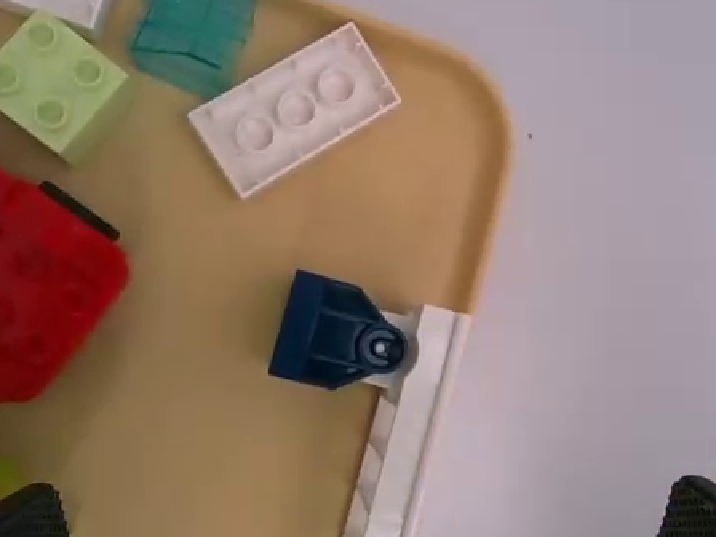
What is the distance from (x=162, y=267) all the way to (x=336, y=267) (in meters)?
0.058

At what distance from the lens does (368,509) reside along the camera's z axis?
0.589 feet

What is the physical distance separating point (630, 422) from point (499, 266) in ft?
0.267

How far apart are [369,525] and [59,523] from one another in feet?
0.332

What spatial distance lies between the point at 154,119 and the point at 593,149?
16.3cm

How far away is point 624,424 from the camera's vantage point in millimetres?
239

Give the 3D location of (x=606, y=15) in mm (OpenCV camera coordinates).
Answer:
(99, -100, 248)

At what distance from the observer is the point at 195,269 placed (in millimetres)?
208

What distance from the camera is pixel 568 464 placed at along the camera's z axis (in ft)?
0.764

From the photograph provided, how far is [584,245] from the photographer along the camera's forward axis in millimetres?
240

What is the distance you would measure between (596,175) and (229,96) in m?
0.142

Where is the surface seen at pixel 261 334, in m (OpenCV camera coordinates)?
(-0.033, 0.022, 0.211)

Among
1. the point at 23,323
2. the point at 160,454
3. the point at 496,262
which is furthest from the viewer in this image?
the point at 496,262

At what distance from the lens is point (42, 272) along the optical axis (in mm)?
177

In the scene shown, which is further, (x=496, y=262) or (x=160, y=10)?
(x=496, y=262)

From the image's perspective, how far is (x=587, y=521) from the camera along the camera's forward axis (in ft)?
0.764

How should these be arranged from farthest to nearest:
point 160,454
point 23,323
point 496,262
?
point 496,262 > point 160,454 > point 23,323

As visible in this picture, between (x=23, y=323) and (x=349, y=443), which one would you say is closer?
(x=23, y=323)

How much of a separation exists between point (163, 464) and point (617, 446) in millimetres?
168

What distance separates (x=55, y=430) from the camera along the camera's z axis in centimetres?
19.6

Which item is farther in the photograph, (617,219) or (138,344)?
(617,219)

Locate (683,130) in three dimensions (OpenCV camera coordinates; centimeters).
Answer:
(13.2, -5.6, 25.2)

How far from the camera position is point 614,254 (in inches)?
9.53
